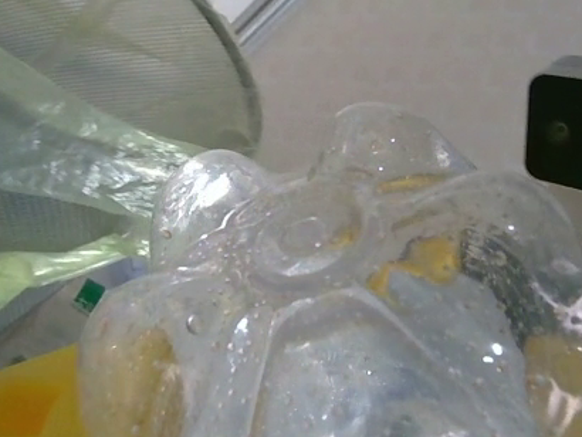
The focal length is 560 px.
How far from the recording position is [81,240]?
0.296 meters

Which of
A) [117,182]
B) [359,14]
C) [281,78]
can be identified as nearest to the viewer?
[117,182]

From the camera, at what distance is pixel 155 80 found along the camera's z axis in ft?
1.401

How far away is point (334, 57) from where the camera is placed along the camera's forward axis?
33.07 inches

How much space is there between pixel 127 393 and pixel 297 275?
0.87 inches

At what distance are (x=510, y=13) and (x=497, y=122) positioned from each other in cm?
14.7

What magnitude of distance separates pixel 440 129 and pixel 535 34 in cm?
17.5

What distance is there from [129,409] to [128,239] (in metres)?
0.245

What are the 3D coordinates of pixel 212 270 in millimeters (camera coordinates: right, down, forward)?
(-10, 6, 70)

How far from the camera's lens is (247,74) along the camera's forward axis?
1.308 ft

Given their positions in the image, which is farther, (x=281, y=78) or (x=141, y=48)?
(x=281, y=78)

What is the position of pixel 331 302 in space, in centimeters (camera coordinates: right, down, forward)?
(0.5, 0.9, 6.1)

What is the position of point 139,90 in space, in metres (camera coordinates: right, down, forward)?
(-0.115, -0.099, 0.432)

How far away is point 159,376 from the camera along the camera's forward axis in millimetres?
62

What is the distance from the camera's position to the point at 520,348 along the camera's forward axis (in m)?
0.062

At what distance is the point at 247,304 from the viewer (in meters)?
0.064

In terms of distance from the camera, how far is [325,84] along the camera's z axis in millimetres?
849

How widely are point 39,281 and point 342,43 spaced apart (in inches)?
25.50

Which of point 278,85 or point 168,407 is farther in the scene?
point 278,85

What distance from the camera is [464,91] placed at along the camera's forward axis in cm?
74.1

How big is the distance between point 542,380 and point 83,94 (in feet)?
1.485

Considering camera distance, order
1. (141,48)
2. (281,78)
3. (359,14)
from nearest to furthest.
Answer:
(141,48) < (359,14) < (281,78)

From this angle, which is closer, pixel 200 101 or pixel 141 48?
pixel 200 101
